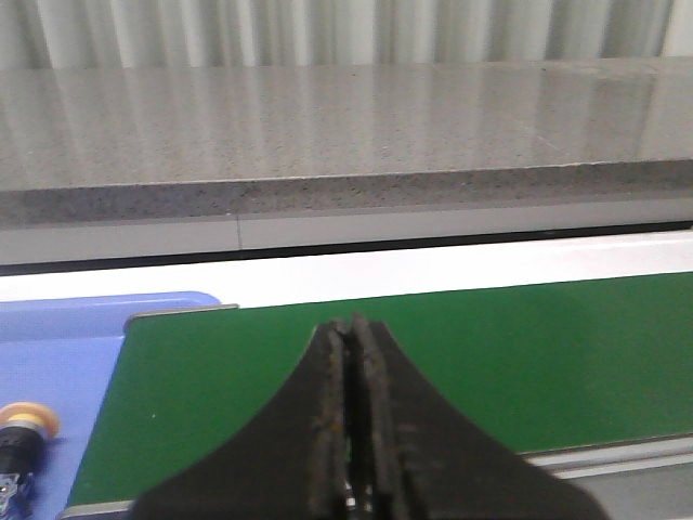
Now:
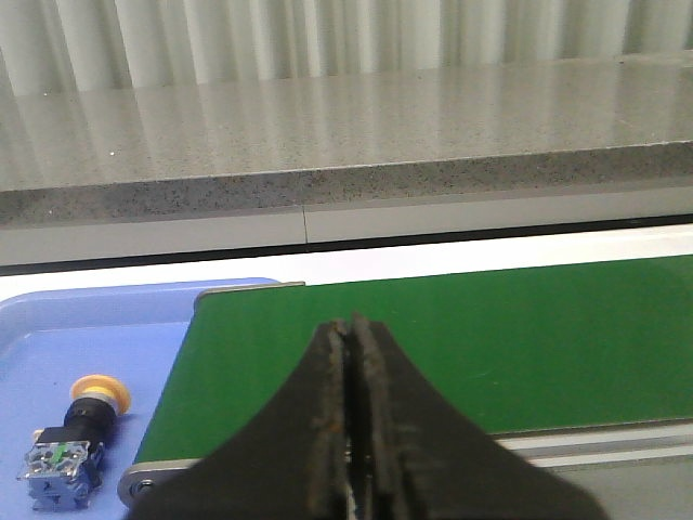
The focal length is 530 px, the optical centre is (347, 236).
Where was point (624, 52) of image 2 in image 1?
[546, 57]
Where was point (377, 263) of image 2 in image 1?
[310, 273]
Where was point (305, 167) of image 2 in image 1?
[239, 177]
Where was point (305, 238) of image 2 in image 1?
[239, 246]
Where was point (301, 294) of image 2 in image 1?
[238, 317]
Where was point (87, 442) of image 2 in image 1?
[15, 474]
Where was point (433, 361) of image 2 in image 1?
hidden
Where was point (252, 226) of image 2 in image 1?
[184, 234]
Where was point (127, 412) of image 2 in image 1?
[56, 436]
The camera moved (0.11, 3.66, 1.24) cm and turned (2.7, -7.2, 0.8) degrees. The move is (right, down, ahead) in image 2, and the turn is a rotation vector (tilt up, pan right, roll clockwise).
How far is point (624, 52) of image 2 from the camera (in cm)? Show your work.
In image 1: (546, 57)
Lens distortion: small
Without the rotation = (546, 57) rotated by (-2.7, 7.2, -0.8) degrees = (620, 72)
Disparity in y = 72 - 52 = 20 px
Pixels from centre = 72 - 236 = -164 px
Depth = (focal length · move down - pixels from centre · move ahead) / disparity = (530 · 3.66 - (-164) · 1.24) / 20 = (1939.8 - (-203.36)) / 20 = 2143.16 / 20 = 107.2 cm
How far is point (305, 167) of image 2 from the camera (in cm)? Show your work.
In image 1: (239, 177)
Lens distortion: small
Without the rotation = (239, 177) rotated by (-2.7, 7.2, -0.8) degrees = (307, 204)
Disparity in y = 204 - 167 = 37 px
Pixels from centre = 204 - 236 = -32 px
Depth = (focal length · move down - pixels from centre · move ahead) / disparity = (530 · 3.66 - (-32) · 1.24) / 37 = (1939.8 - (-39.68)) / 37 = 1979.48 / 37 = 53.5 cm
